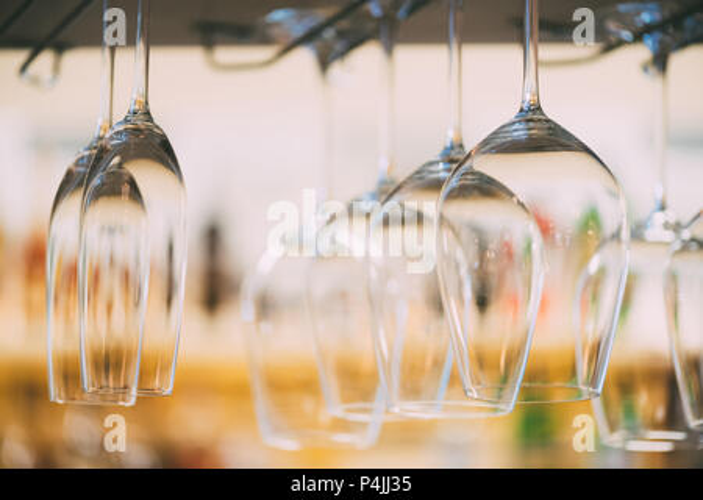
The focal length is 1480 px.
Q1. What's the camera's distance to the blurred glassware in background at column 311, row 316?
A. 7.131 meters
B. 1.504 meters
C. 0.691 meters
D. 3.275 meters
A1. C.

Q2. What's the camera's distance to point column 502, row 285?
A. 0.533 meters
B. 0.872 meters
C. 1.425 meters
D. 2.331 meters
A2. A.

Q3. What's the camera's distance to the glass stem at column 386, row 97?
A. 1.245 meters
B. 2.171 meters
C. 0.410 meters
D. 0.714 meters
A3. D.

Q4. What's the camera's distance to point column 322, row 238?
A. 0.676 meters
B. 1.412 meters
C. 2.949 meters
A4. A.

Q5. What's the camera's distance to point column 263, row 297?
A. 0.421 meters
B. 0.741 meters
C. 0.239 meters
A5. B.

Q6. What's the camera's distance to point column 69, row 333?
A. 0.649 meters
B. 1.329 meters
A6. A.

